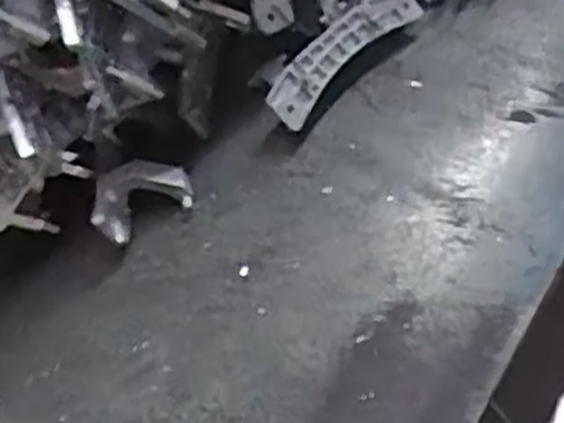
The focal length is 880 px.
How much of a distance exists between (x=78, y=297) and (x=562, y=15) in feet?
1.543

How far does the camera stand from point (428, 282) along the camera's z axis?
1.729 ft

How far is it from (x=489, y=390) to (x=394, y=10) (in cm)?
29.9

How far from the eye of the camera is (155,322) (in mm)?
516

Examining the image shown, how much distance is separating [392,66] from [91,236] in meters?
0.248

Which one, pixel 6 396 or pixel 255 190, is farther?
pixel 255 190

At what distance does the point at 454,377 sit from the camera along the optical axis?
49.4cm

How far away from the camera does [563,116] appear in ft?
2.825

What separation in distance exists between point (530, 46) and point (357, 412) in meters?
0.409

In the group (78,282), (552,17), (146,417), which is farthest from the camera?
(552,17)

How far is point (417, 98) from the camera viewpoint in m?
0.653

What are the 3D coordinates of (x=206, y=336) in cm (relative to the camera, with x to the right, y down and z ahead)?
(-4.3, 7.2, 51.1)

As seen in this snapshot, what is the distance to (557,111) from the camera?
0.854 m

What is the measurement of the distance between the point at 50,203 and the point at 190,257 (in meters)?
0.093

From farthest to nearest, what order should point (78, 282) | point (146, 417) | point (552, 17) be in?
point (552, 17) > point (78, 282) > point (146, 417)

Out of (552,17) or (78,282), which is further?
(552,17)

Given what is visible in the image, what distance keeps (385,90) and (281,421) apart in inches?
10.44

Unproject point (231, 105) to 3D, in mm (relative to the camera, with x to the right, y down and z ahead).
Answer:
(-35, -74, 616)

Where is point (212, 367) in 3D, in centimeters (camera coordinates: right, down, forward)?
(-3.9, 8.7, 49.8)

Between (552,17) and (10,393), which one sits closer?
(10,393)

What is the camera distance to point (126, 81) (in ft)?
1.692

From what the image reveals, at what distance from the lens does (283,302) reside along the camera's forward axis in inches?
20.50

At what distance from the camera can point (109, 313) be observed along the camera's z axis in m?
0.519
